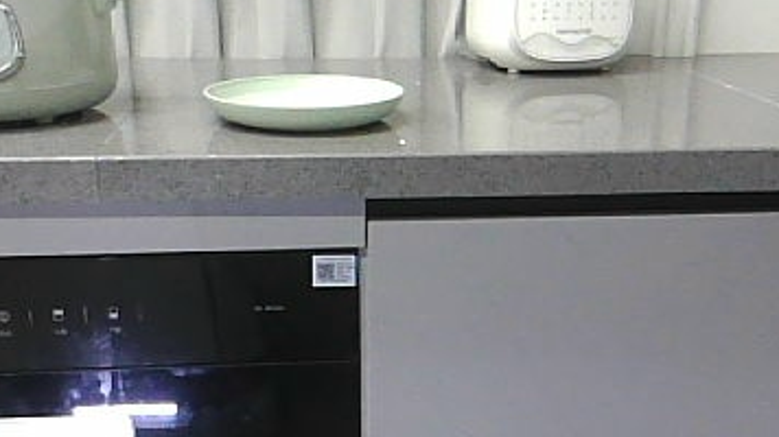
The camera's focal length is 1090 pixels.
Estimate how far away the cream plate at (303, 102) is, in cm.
102.7
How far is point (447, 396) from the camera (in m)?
1.047
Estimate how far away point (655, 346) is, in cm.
104.8
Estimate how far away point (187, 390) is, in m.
1.022
